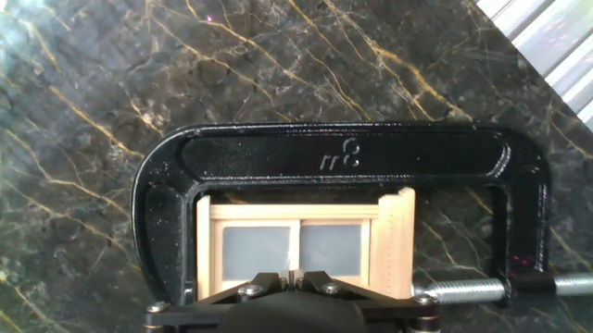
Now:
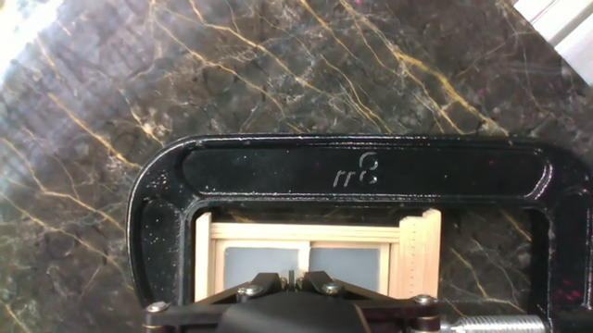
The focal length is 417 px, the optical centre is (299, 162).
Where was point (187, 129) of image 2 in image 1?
[184, 118]
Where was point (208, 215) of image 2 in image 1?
[208, 197]
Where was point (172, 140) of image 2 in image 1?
[171, 129]
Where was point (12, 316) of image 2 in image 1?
[22, 298]
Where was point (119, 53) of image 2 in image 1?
[117, 47]
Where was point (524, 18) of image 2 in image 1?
[486, 16]
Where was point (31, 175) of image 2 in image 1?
[35, 164]
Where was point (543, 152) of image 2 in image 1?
[502, 135]
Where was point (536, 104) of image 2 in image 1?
[496, 92]
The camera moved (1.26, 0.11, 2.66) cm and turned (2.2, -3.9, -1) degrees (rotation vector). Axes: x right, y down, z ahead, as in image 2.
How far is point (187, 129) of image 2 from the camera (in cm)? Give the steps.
Match in image 1: (184, 118)
Lens distortion: small
Corrected for the turn = (184, 118) rotated by (-2.2, 3.9, 1) degrees = (215, 133)
Shift in x = 215 − 187 = 28 px
Pixels from centre = 215 − 299 = -84 px
Depth = (focal length × move right − pixels from centre × move ahead) / shift = (417 × 1.26 − (-84) × 2.66) / 28 = (525.42 − (-223.44)) / 28 = 748.86 / 28 = 26.7 cm
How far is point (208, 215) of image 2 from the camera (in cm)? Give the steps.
Match in image 1: (208, 197)
Lens distortion: small
Corrected for the turn = (208, 197) rotated by (-2.2, 3.9, 1) degrees = (236, 211)
Shift in x = 236 − 208 = 28 px
Pixels from centre = 236 − 299 = -63 px
Depth = (focal length × move right − pixels from centre × move ahead) / shift = (417 × 1.26 − (-63) × 2.66) / 28 = (525.42 − (-167.58)) / 28 = 693 / 28 = 24.8 cm
